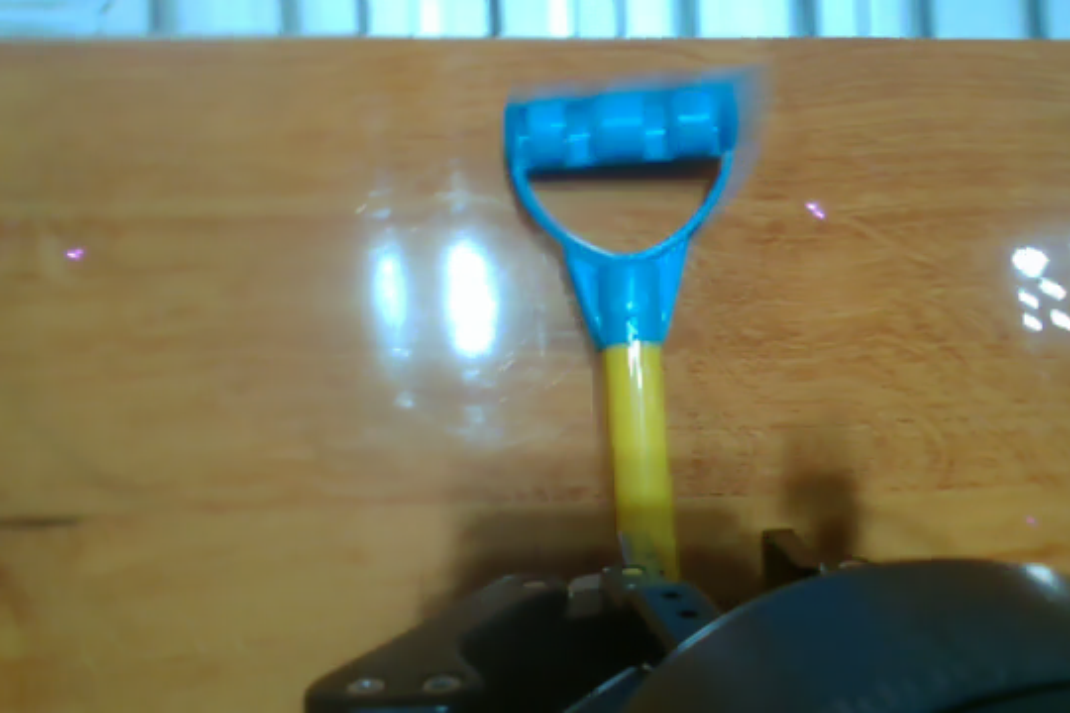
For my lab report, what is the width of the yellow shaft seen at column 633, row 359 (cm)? About 1.8 cm
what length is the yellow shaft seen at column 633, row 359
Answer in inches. About 2.6 in
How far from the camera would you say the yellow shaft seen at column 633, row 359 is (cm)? About 30.3 cm
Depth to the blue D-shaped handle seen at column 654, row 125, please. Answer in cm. About 30.4 cm
